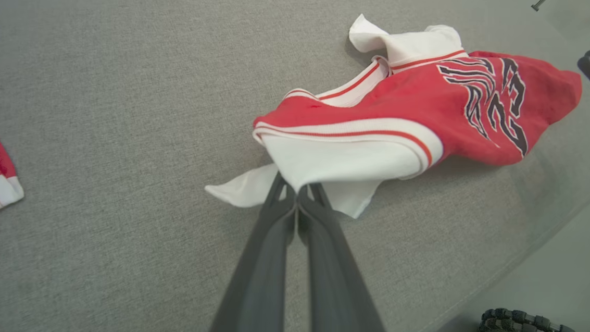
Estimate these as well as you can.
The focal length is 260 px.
**Camera-to-spot at <80, 133> range?**
18.7 cm

**Camera-to-spot at <494, 130> range?**
24.6 cm

**Camera-to-spot at <417, 165> range?**
15.9 cm

**Camera-to-spot at <473, 262> range?**
24.1 cm

